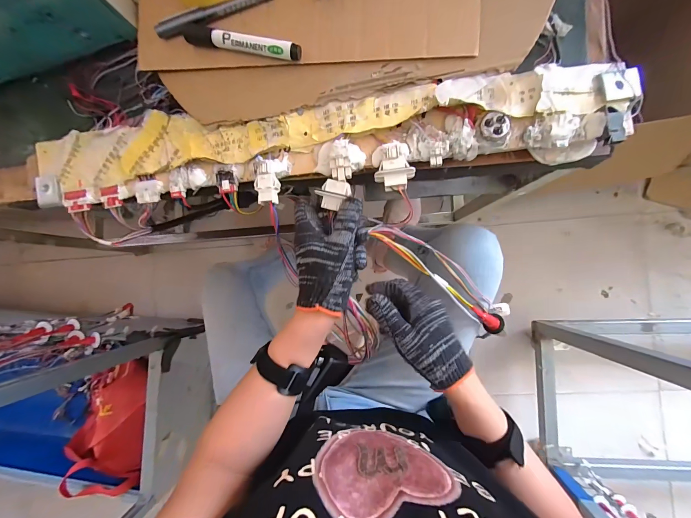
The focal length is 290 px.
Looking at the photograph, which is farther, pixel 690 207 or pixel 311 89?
pixel 690 207

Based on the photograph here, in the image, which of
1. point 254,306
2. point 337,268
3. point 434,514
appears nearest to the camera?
point 434,514

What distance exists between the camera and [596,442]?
40.64 inches

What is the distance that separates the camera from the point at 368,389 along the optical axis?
0.526 m

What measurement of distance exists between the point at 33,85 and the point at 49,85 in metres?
0.017

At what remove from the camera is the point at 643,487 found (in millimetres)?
1007

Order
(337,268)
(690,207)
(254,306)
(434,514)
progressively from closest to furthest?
(434,514) → (337,268) → (254,306) → (690,207)

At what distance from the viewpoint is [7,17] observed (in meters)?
0.317

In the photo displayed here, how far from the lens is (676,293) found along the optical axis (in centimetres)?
103.6

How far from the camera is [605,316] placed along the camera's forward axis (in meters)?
1.025

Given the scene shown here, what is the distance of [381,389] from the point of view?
1.724 feet

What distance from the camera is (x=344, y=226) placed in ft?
0.987

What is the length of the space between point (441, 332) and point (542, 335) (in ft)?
2.502

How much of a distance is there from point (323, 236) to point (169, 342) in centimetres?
74.5

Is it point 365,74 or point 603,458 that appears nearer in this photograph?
point 365,74

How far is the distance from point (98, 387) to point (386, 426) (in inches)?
41.83

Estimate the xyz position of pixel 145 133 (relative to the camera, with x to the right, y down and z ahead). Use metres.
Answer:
(-0.239, -0.150, 0.349)

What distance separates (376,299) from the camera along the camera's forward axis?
0.318 metres

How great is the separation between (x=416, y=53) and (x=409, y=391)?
491 mm

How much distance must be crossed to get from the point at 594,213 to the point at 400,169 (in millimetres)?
1159

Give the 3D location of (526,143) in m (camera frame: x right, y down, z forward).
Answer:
(0.188, -0.119, 0.304)

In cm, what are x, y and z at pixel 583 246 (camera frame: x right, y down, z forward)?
(89.8, -4.5, 110.7)

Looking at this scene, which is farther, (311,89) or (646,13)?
(646,13)
